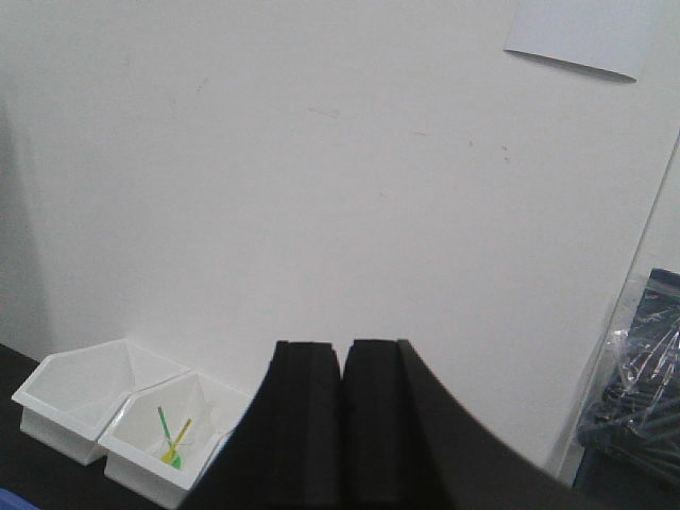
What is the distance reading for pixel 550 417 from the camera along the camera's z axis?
85.1 centimetres

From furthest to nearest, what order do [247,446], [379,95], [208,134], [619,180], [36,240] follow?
1. [36,240]
2. [208,134]
3. [379,95]
4. [619,180]
5. [247,446]

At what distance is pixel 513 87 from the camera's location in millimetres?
880

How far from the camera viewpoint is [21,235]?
1.086m

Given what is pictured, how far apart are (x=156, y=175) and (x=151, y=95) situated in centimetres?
15.9

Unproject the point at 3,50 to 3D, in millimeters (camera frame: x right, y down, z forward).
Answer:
(-711, -400, 1110)

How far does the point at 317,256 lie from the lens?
3.109 ft

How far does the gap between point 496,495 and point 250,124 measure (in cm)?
97.0

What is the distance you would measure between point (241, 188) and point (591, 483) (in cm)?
75.1

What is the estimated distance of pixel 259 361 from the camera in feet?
3.140

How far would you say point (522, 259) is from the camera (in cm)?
87.0

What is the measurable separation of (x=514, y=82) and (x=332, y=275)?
1.481 ft

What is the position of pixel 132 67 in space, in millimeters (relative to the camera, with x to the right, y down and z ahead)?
(-411, -341, 1040)

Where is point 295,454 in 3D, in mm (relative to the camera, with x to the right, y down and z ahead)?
(-7, 32, 78)

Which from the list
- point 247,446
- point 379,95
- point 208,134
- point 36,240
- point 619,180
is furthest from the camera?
point 36,240

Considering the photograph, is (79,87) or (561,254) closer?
(561,254)

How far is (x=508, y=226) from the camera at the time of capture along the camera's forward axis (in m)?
0.876

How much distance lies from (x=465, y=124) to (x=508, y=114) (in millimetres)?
70

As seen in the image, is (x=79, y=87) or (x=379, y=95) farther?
(x=79, y=87)

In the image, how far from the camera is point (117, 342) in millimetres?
1012

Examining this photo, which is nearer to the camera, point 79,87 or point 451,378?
point 451,378

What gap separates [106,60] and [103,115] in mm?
111

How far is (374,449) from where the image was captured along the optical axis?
8.3cm
